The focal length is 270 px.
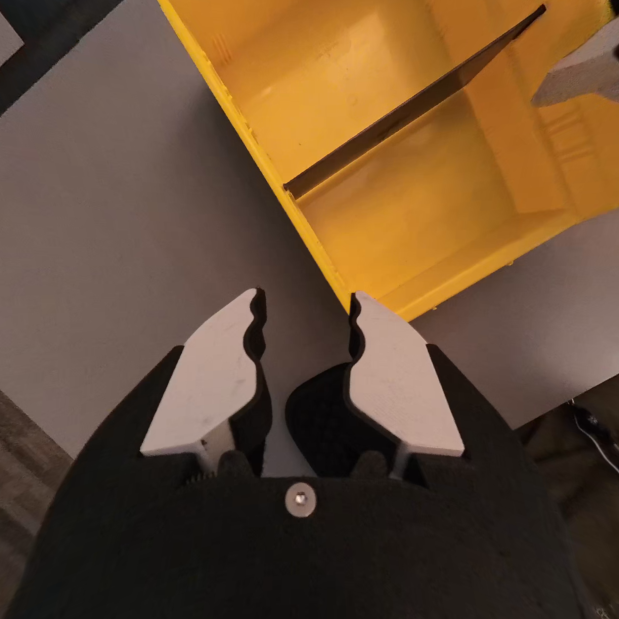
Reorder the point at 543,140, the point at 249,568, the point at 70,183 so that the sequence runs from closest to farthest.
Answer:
the point at 249,568
the point at 543,140
the point at 70,183

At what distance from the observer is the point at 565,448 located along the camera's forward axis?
33.9cm

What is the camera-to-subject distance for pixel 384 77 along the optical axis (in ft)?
0.814

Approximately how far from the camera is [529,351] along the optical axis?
30.8 centimetres

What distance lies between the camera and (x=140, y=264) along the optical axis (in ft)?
0.914

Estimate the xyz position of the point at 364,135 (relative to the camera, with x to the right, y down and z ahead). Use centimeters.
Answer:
(4.0, -12.7, 19.9)

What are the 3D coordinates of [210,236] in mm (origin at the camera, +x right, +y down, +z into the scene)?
(-101, -74, 274)

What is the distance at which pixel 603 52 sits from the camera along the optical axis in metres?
0.135

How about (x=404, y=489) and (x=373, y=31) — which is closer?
(x=404, y=489)

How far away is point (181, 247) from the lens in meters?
0.276

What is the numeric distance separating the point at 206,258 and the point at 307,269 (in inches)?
4.13

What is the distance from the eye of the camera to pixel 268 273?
0.284 meters

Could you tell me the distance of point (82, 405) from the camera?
1.019ft

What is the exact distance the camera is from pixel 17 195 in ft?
0.859

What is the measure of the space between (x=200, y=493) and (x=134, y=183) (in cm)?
30.3

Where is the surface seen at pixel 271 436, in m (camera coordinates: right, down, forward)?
(-0.047, 0.154, 0.325)

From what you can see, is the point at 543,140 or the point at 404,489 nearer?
the point at 404,489

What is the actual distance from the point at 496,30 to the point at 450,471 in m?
0.302

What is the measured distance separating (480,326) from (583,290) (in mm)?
113

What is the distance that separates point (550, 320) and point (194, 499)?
382mm

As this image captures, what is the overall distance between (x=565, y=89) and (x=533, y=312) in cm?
21.5

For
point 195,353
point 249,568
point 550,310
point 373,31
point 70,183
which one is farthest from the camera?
point 550,310
